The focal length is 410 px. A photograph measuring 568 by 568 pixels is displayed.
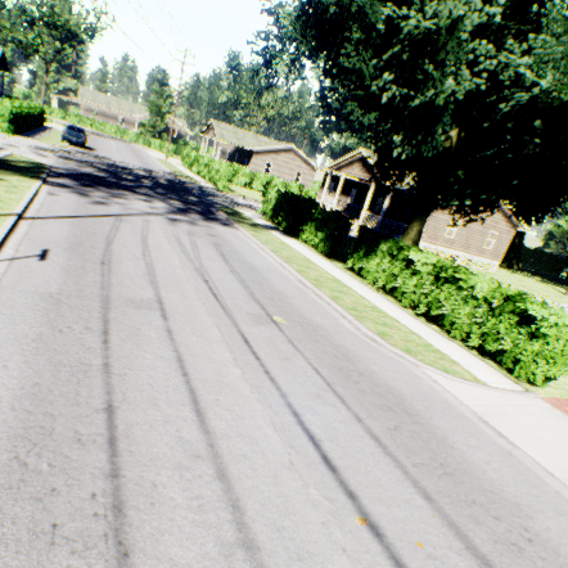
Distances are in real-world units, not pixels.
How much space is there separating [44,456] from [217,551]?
6.76ft

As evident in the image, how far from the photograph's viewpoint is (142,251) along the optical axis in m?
12.4

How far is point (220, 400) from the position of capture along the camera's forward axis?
19.8 feet

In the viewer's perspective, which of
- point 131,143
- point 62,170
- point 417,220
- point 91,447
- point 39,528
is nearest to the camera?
point 39,528

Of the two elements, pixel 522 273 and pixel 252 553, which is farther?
pixel 522 273

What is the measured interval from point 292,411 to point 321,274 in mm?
10389

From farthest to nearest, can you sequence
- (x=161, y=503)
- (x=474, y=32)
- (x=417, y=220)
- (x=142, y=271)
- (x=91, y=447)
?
(x=417, y=220), (x=474, y=32), (x=142, y=271), (x=91, y=447), (x=161, y=503)

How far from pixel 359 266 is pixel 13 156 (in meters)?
18.6

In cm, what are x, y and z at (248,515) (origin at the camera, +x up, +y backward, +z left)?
(-246, -409, 38)

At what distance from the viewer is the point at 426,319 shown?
14777mm

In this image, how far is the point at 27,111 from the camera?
36.0 metres

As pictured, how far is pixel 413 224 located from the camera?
18.0 metres

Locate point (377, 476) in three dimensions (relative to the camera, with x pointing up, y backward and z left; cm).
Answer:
(-263, -537, -126)

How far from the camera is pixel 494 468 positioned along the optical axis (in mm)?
6435

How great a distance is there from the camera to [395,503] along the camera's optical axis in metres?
4.95

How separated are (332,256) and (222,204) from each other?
1036 cm

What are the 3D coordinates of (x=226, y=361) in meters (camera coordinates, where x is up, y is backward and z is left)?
(-1.43, -7.26, 1.03)

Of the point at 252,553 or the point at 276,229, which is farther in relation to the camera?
the point at 276,229

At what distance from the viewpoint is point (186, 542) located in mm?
3575

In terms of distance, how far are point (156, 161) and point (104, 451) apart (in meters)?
50.1

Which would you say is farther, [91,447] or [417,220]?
[417,220]

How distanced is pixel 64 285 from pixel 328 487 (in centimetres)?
665

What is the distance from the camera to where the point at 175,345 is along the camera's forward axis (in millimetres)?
7287
